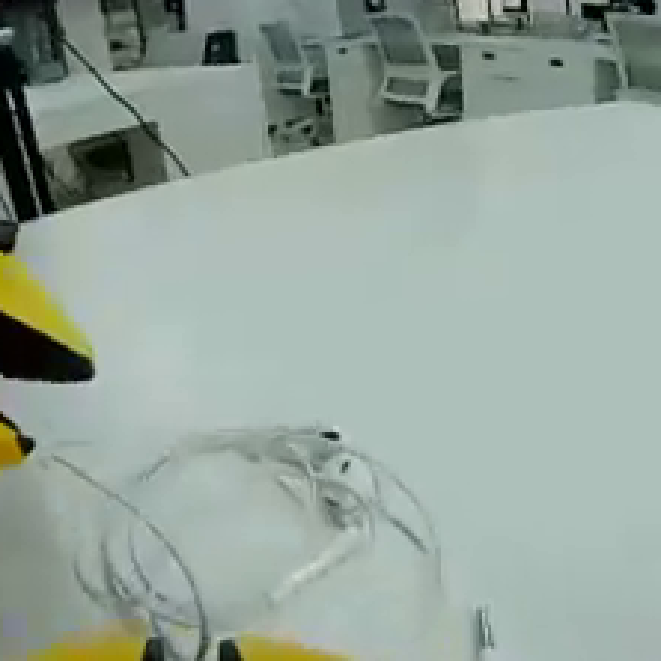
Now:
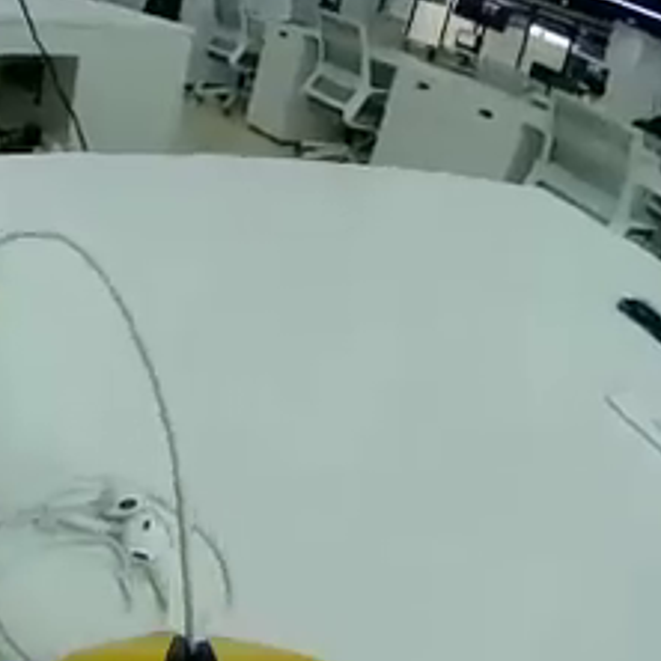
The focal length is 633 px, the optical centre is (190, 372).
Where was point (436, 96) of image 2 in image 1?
[504, 61]
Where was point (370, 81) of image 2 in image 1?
[439, 67]
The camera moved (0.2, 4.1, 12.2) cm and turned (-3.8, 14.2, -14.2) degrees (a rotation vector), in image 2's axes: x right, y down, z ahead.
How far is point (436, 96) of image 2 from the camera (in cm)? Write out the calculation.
In image 1: (504, 61)
Lens distortion: too large to triangulate
Depth by eye ≈ 262.6 cm
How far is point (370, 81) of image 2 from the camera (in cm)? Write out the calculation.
In image 1: (439, 67)
Lens distortion: too large to triangulate
Depth by eye ≈ 298.5 cm
